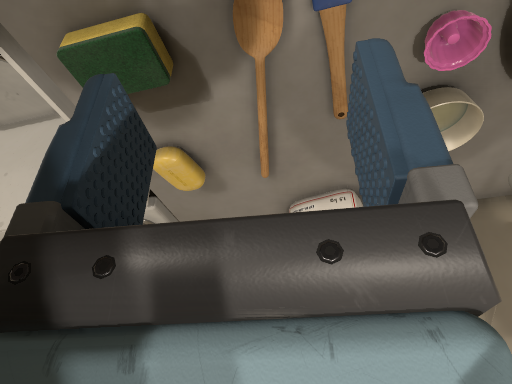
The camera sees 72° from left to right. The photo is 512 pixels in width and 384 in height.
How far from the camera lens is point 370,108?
0.096 metres

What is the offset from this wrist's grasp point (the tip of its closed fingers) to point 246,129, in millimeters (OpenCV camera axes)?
(-7, -52, 348)

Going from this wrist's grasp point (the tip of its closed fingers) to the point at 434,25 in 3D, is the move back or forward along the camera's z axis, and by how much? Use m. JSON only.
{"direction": "forward", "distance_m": 0.213}

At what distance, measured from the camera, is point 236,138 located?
1.605ft

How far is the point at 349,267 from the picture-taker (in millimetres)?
62

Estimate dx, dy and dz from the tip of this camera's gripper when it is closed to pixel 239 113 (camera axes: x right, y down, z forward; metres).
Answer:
(-0.016, -0.068, 0.323)

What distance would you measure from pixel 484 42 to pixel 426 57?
53 mm

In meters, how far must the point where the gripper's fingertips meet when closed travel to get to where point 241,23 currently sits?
0.250

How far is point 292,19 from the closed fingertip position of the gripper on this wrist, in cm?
26.3

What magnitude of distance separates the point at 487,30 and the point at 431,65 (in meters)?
0.053

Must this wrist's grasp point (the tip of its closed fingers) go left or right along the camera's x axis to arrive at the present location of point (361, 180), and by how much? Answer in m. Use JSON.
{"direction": "right", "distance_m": 0.040}

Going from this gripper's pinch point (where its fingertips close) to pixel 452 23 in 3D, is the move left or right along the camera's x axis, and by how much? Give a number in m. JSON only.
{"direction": "right", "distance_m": 0.200}

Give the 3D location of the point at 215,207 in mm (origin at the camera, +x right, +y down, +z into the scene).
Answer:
(-74, 28, 641)

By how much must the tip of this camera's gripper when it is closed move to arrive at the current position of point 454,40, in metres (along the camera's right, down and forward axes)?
(0.201, -0.117, 0.221)

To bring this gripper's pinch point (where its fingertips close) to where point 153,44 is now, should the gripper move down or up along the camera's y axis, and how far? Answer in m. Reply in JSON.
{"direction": "up", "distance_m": 0.111}

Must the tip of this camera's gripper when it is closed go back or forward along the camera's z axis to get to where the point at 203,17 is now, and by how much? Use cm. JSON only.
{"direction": "forward", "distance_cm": 21.8}

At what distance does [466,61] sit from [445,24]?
5.7 centimetres

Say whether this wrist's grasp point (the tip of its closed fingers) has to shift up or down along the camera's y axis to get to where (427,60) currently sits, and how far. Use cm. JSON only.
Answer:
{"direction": "up", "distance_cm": 10.0}

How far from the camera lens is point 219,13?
1.122 ft

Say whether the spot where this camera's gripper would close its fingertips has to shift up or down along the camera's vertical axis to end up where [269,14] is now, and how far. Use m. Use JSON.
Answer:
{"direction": "up", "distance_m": 0.138}
